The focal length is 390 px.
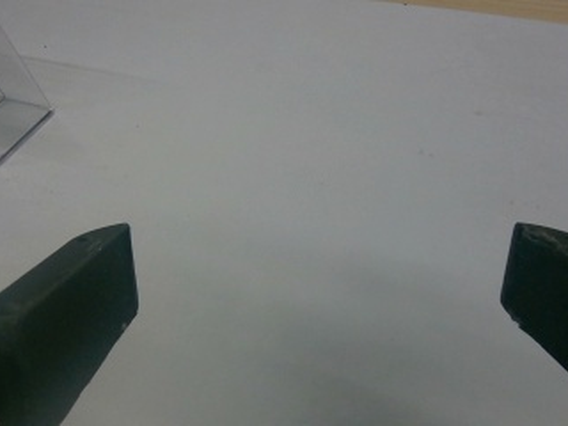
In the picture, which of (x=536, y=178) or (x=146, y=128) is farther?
(x=146, y=128)

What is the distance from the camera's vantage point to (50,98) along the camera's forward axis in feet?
0.849

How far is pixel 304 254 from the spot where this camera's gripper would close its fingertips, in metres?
0.066

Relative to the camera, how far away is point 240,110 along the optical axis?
242 millimetres

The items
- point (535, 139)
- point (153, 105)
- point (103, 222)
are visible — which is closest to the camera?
point (103, 222)

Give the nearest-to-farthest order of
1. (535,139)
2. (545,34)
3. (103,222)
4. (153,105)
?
(103,222) → (535,139) → (153,105) → (545,34)

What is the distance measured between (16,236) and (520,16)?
396mm

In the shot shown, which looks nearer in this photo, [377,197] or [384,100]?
[377,197]

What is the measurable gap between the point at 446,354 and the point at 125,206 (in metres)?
0.164

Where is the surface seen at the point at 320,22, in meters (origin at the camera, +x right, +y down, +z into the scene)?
(0.029, -0.151, 0.305)

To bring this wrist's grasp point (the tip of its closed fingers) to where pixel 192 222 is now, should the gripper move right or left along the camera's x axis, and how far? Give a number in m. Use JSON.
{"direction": "left", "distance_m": 0.053}

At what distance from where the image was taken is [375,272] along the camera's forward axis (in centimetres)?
17.1

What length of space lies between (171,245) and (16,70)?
14.8 cm

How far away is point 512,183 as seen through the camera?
199 millimetres

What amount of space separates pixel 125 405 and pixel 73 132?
170mm

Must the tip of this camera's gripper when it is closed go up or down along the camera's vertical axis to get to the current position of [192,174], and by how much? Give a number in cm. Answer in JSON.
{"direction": "up", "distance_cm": 2.9}

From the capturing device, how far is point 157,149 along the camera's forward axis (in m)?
0.224

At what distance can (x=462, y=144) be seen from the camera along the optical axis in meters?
0.217

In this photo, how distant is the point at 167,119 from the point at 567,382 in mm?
236

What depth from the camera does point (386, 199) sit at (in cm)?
19.6

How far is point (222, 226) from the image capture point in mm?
189

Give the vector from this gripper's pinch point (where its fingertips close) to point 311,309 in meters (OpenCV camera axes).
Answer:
(0.004, 0.032, 0.050)

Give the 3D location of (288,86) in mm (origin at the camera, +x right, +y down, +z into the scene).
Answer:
(3, -84, 256)

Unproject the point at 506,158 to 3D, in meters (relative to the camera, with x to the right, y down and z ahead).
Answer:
(0.121, -0.029, 0.209)

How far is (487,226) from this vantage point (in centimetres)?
18.4

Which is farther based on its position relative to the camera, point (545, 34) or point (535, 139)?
point (545, 34)
